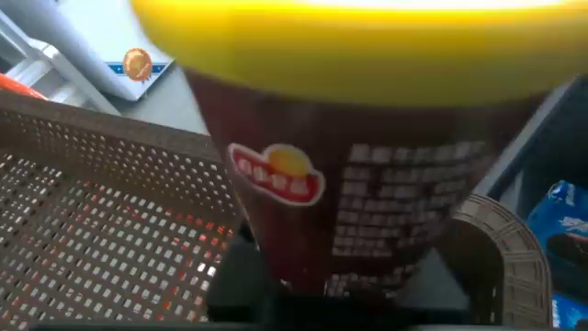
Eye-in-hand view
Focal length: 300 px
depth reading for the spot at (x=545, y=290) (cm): 13.1
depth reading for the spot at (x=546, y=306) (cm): 12.9
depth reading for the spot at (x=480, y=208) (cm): 15.8
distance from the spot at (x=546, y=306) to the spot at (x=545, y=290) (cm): 0.7
